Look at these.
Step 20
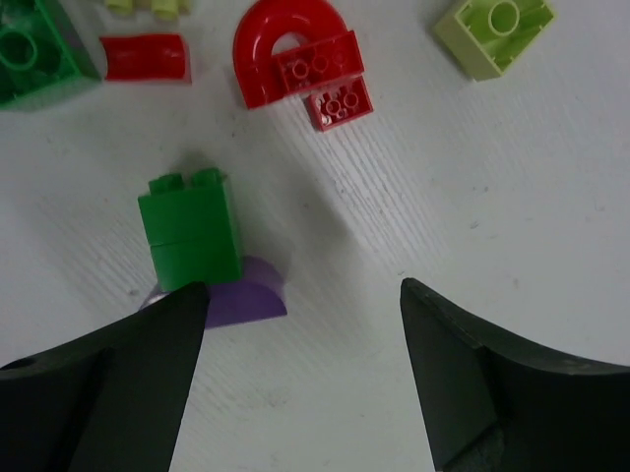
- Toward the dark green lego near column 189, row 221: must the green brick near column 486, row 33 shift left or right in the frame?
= left
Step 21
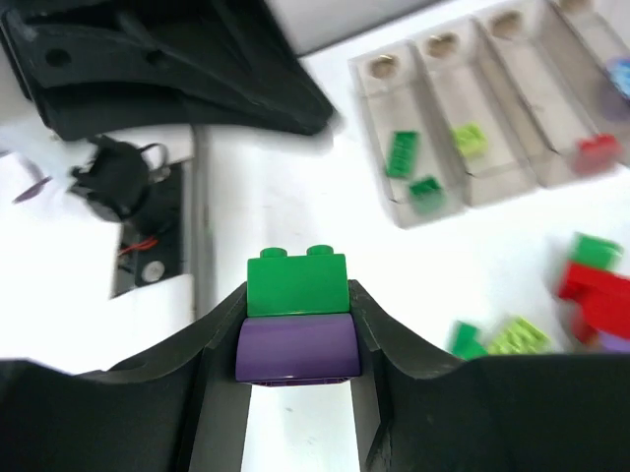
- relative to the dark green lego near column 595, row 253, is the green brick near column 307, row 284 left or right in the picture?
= left
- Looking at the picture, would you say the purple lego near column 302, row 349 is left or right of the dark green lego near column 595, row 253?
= left
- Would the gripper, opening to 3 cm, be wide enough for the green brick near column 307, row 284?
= Yes
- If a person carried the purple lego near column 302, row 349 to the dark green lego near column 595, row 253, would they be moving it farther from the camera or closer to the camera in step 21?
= farther
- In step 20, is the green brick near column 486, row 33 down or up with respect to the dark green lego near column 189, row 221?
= up
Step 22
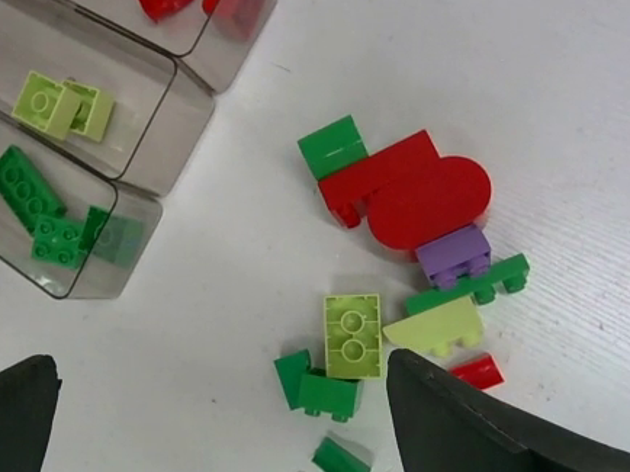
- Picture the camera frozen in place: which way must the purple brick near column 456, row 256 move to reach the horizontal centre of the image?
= left
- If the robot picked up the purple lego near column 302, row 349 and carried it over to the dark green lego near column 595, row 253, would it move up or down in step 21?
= up
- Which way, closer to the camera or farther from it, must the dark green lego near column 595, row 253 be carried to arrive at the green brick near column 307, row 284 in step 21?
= closer
